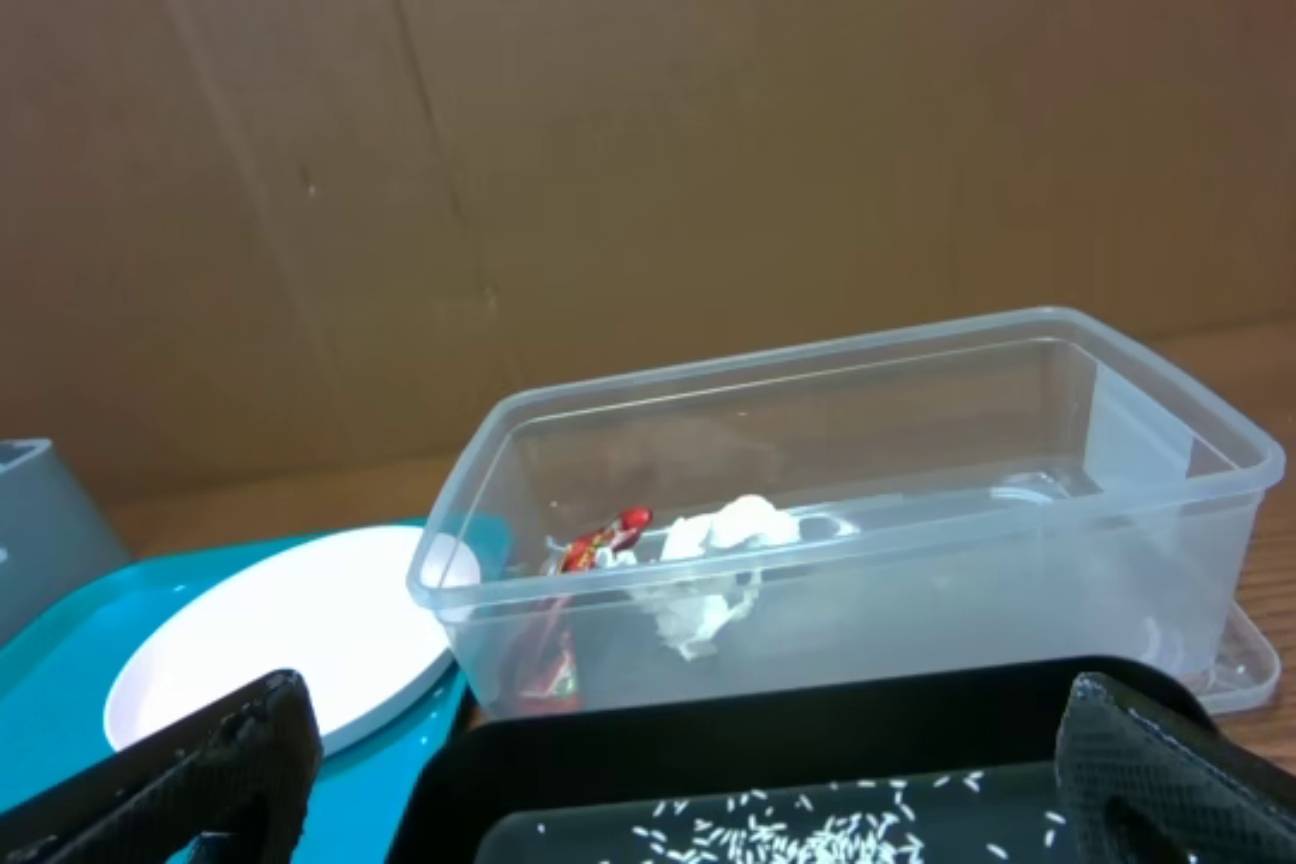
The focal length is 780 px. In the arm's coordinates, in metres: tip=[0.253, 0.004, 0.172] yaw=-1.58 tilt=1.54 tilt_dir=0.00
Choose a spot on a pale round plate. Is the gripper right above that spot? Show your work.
Pale round plate: at (315, 613)
Where the gripper would land: below the image
Gap right in the image ≈ -0.252 m
Gap up in the image ≈ 0.285 m
Image right, in the arm's axes = (cos(yaw), sin(yaw)) = (cos(-1.58), sin(-1.58)) = (-0.009, -1.000)
Image up, in the arm's axes = (-sin(yaw), cos(yaw)) = (1.000, -0.009)
Move = gap right * image right + gap up * image up = -0.252 * (-0.009, -1.000) + 0.285 * (1.000, -0.009) = (0.287, 0.249) m
Goal = tip + move = (0.253, 0.004) + (0.287, 0.249) = (0.540, 0.253) m
Distance to move = sqrt(0.287^2 + 0.249^2) = 0.380 m
Lined up (within 0.02 m)? 0.380 >= 0.02, so no
